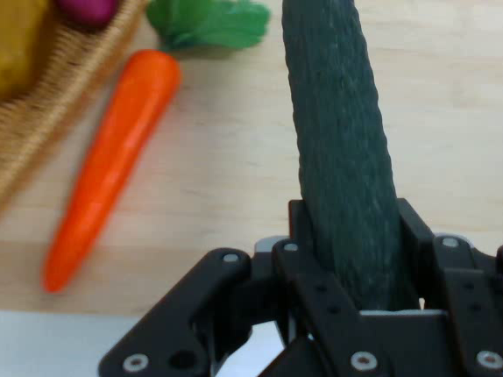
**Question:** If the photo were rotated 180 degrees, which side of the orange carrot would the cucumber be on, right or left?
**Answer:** left

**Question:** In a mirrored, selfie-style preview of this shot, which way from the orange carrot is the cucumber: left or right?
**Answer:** left

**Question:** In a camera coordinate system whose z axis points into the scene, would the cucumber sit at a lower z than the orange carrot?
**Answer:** yes

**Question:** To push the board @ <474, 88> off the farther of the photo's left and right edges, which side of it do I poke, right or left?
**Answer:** right

